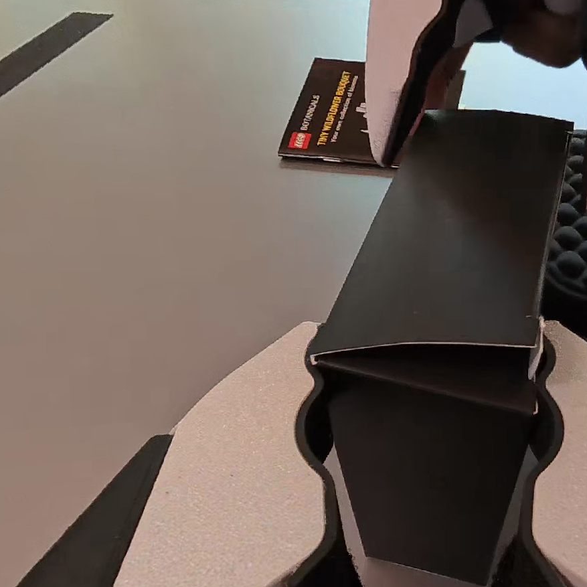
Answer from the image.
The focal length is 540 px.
measured distance the surface at <241, 458> to the surface at <490, 36> - 194 mm
depth order the surface at <241, 458> vs the surface at <43, 49> - farther - The surface at <43, 49>
the surface at <327, 367> or the surface at <490, 36> farther away - The surface at <490, 36>
farther item, the surface at <550, 422> vs the surface at <140, 202> - The surface at <140, 202>
spatial distance the surface at <128, 492> to the surface at <327, 367> - 40 mm
3D distance between the surface at <140, 202> and the surface at <43, 49> - 311 mm
distance camera to the surface at <128, 492> - 86 mm
